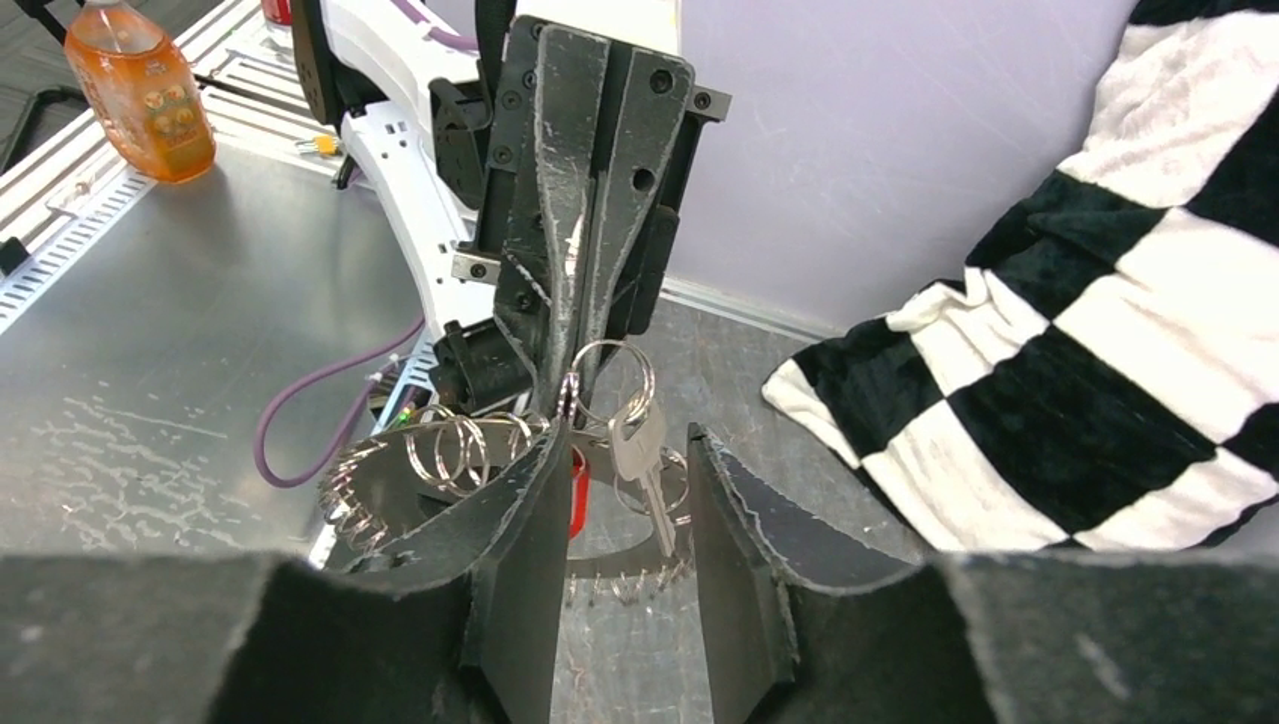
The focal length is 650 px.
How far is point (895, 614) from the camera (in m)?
0.040
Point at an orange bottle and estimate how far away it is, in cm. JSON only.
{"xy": [142, 91], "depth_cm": 62.2}
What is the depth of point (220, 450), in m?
0.569
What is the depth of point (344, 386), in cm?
63.2
